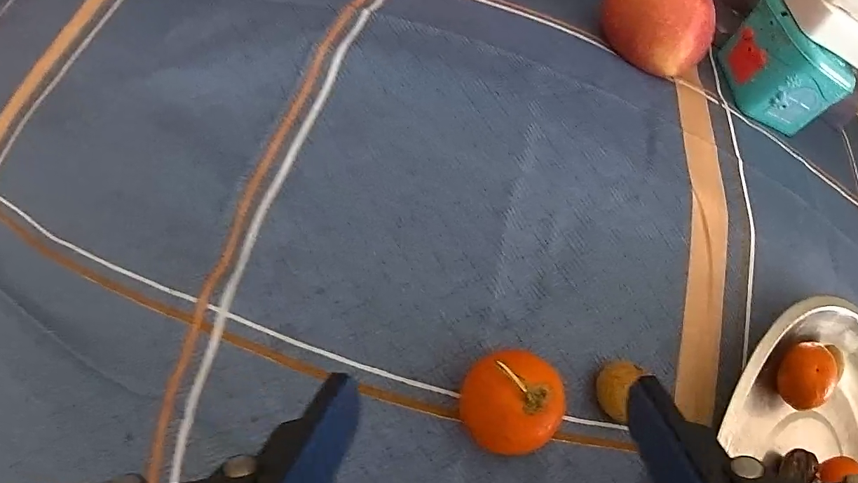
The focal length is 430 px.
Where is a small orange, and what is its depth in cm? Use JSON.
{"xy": [512, 397], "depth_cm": 13.0}
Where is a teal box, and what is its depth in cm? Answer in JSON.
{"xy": [784, 79], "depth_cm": 22.7}
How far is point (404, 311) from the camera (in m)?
0.158
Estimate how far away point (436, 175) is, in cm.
18.0
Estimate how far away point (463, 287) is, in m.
0.167
